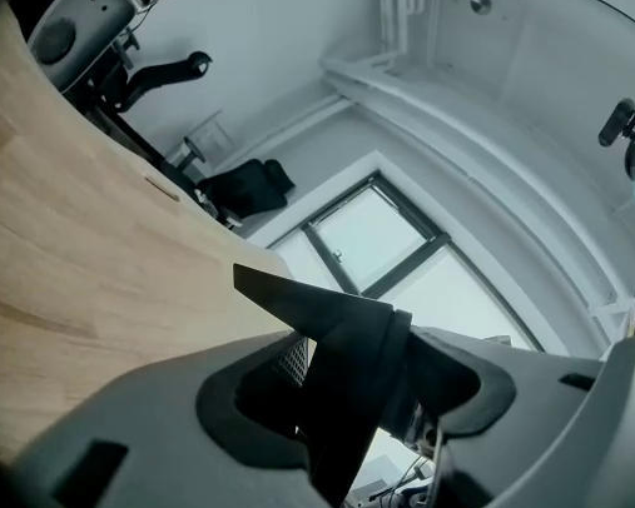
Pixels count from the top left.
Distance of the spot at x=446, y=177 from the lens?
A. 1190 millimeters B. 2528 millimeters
A. 1190 millimeters

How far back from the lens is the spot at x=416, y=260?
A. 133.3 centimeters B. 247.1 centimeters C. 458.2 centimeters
A. 133.3 centimeters

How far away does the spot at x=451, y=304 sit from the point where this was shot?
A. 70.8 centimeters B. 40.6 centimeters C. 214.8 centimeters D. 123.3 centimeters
D. 123.3 centimeters

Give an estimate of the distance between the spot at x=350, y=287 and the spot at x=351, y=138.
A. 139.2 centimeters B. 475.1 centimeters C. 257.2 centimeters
A. 139.2 centimeters

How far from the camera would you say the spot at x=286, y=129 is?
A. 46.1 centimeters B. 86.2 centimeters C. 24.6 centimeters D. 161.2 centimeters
D. 161.2 centimeters

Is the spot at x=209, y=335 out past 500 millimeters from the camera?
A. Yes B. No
B. No

